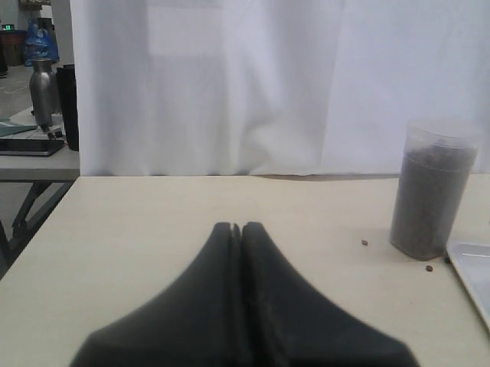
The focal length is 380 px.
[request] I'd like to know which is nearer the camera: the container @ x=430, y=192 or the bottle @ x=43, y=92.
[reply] container
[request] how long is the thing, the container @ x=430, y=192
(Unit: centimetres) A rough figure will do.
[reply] 19
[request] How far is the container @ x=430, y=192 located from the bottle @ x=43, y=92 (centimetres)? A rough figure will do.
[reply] 99
